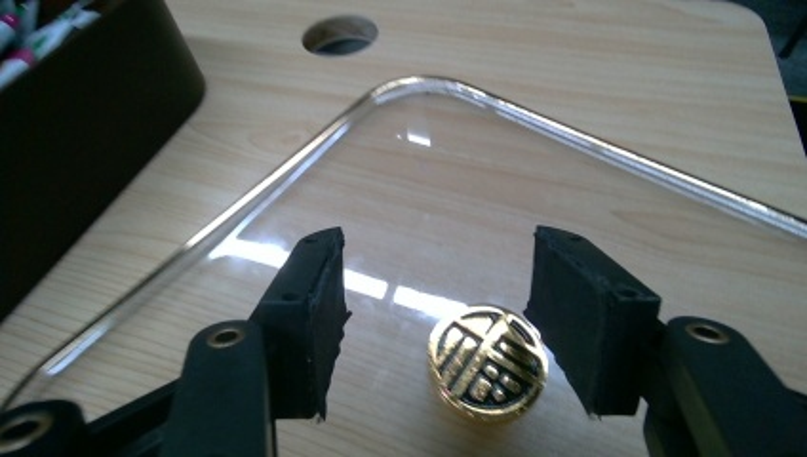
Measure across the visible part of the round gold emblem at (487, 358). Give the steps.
Physical size ≈ 3.4 cm
Opposite edges: (468, 307), (509, 415)
Size in the image = √((509 - 468)² + (415 - 307)²) = 116 px
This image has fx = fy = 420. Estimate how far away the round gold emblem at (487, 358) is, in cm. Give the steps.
Distance = focal length · physical size / size in the image = 420 · 3.4 / 116 = 12.3 cm
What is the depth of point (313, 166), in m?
0.20
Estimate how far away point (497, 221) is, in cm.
17.8
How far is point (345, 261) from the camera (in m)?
0.17
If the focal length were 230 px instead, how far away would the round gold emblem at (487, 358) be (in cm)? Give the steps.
Distance = focal length · physical size / size in the image = 230 · 3.4 / 116 = 6.7 cm
